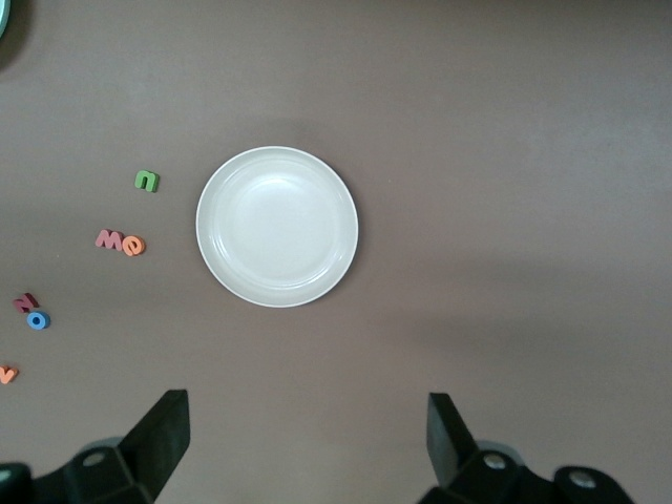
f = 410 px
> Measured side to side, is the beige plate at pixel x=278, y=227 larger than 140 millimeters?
yep
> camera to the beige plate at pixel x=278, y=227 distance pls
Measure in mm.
It's about 515 millimeters away.
